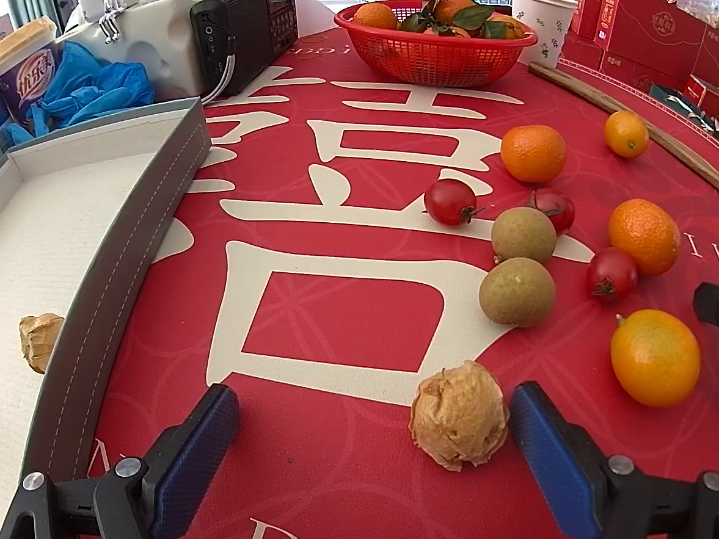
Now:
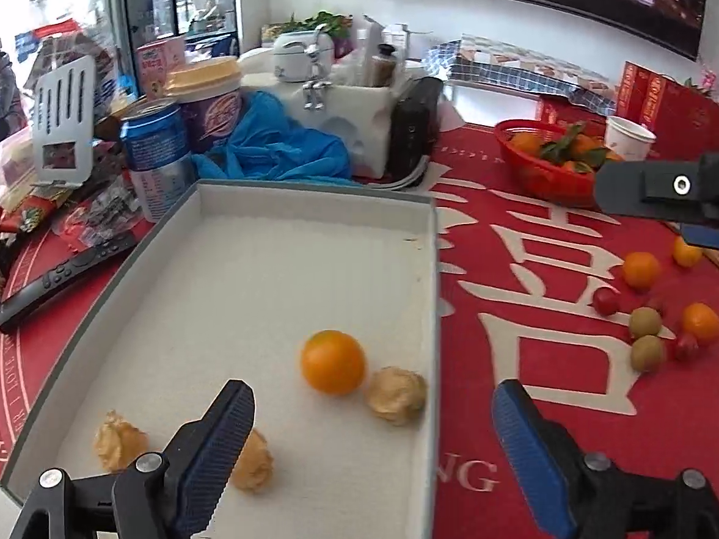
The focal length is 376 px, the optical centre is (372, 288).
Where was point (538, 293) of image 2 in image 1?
[335, 201]
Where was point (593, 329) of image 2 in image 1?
[424, 251]
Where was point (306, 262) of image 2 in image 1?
[72, 211]
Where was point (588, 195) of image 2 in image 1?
[465, 66]
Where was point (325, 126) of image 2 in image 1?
[129, 56]
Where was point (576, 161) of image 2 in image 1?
[442, 25]
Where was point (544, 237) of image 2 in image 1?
[385, 125]
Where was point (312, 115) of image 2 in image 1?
[115, 48]
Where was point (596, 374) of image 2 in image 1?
[405, 332]
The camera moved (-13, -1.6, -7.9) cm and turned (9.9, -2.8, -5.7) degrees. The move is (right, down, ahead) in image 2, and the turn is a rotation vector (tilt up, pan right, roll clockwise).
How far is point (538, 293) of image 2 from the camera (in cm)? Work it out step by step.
Match in image 1: (335, 201)
Lens distortion: too large to triangulate
Depth ≈ 26.3 cm
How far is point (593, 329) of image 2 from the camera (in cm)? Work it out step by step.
Match in image 1: (424, 251)
Lens distortion: too large to triangulate
Depth ≈ 23.6 cm
